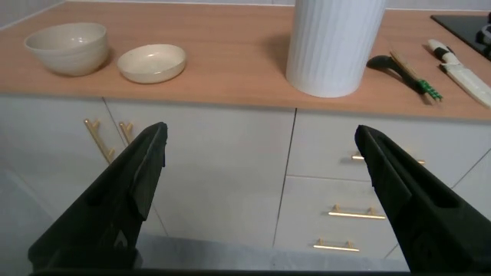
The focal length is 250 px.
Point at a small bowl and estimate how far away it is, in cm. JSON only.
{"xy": [152, 64], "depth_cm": 50.1}
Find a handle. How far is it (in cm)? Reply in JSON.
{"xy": [93, 126], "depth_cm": 51.4}
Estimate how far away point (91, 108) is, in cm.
48.9
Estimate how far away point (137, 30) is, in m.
0.652
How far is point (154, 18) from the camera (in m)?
0.732
